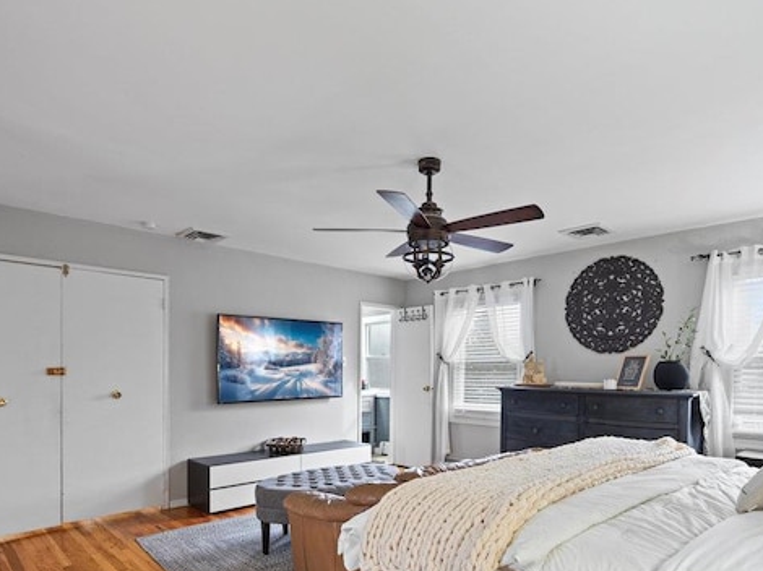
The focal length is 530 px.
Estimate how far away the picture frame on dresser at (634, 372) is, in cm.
468.4
